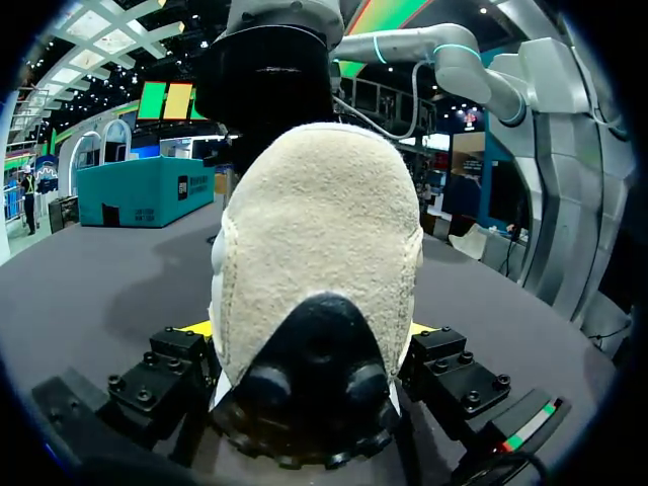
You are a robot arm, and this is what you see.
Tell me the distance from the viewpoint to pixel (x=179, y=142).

approximately 4426 mm

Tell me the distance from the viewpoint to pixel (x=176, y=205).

approximately 396 mm

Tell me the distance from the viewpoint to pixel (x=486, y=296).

approximately 203 mm

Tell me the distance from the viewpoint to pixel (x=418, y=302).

approximately 195 mm

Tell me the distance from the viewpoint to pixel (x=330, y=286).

approximately 61 mm

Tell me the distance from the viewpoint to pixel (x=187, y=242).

approximately 290 mm

